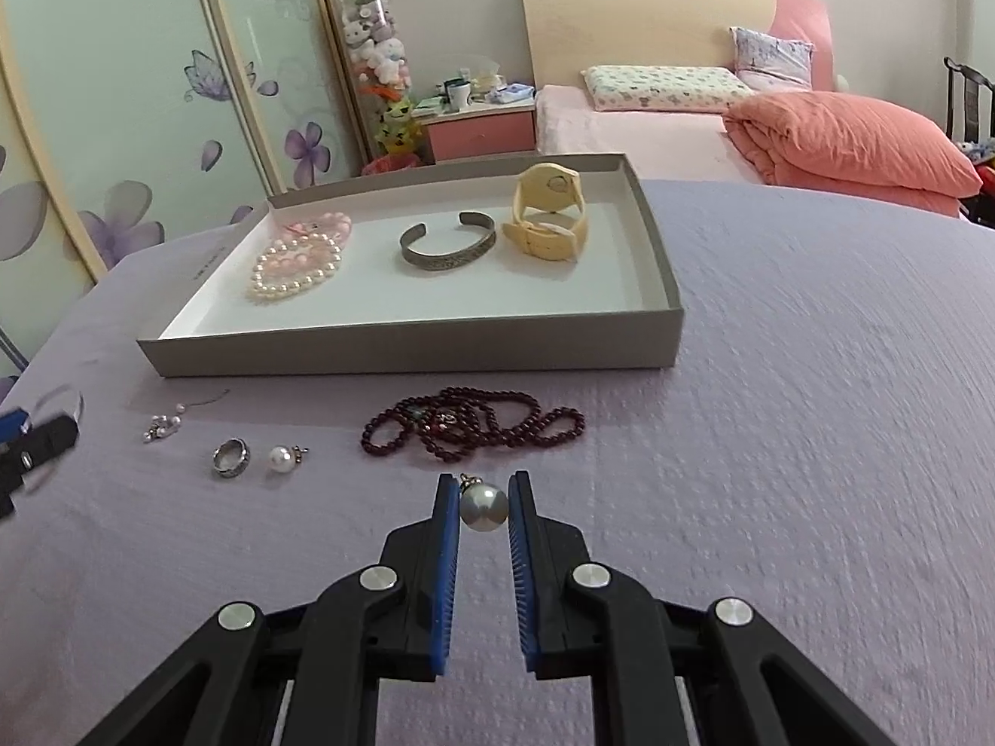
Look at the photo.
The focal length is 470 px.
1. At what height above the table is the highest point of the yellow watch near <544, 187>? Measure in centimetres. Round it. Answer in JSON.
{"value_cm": 4}
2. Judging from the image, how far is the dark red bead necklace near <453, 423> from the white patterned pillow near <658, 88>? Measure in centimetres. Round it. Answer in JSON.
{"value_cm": 173}
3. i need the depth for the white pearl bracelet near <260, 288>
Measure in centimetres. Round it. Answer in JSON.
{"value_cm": 31}
